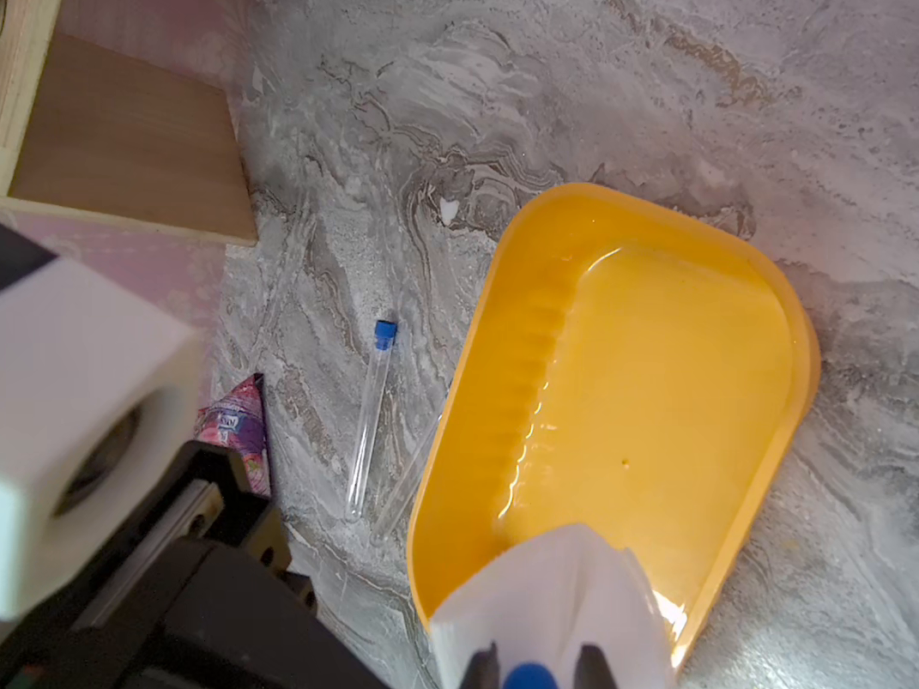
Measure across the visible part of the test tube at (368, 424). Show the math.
Real size ≈ 16.2 cm
Edges: (351, 518), (387, 320)
Size in the image = √((387 - 351)² + (518 - 320)²) = 201 px
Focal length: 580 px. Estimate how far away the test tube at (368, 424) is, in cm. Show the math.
Depth = focal length × real size / size in the image = 580 × 16.2 / 201 = 46.7 cm
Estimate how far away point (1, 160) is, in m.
0.431
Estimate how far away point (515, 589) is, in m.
0.109
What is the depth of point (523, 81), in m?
0.376
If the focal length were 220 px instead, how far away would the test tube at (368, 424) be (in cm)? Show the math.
Depth = focal length × real size / size in the image = 220 × 16.2 / 201 = 17.7 cm
